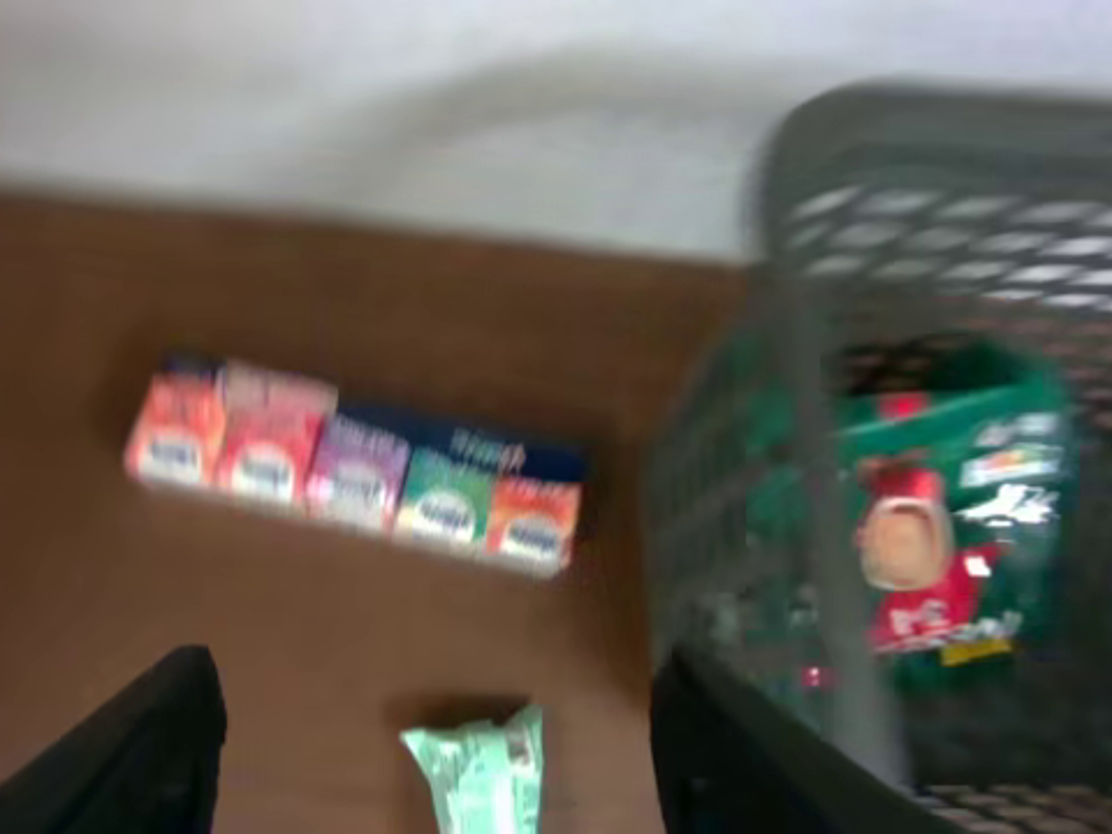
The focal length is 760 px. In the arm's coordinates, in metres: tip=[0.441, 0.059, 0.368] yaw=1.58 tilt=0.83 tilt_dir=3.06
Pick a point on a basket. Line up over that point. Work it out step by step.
Basket: pixel (976, 211)
Going straight down, the gripper lands at: (384, 703)
Gap right in the picture ≈ 0.243 m
Gap up in the picture ≈ 0.201 m
Picture right, in the arm's axes = (cos(yaw), sin(yaw)) = (cos(1.58), sin(1.58)) = (-0.009, 1.000)
Picture up, in the arm's axes = (-sin(yaw), cos(yaw)) = (-1.000, -0.009)
Move = gap right × picture right + gap up × picture up = 0.243 × (-0.009, 1.000) + 0.201 × (-1.000, -0.009) = (-0.203, 0.241) m
New position = tip + move = (0.441, 0.059) + (-0.203, 0.241) = (0.238, 0.300) m
Distance to move = √((-0.203)² + 0.241²) = 0.315 m
Lined up already (within 0.02 m)? 0.315 ≥ 0.02, so no
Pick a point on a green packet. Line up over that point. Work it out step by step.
Green packet: pixel (478, 761)
Going straight down, the gripper lands at: (384, 703)
Gap right in the picture ≈ 0.052 m
Gap up in the picture ≈ -0.028 m
Picture right, in the arm's axes = (cos(yaw), sin(yaw)) = (cos(1.58), sin(1.58)) = (-0.009, 1.000)
Picture up, in the arm's axes = (-sin(yaw), cos(yaw)) = (-1.000, -0.009)
Move = gap right × picture right + gap up × picture up = 0.052 × (-0.009, 1.000) + (-0.028) × (-1.000, -0.009) = (0.028, 0.052) m
New position = tip + move = (0.441, 0.059) + (0.028, 0.052) = (0.469, 0.111) m
Distance to move = √(0.028² + 0.052²) = 0.059 m
Lined up already (within 0.02 m)? 0.059 ≥ 0.02, so no
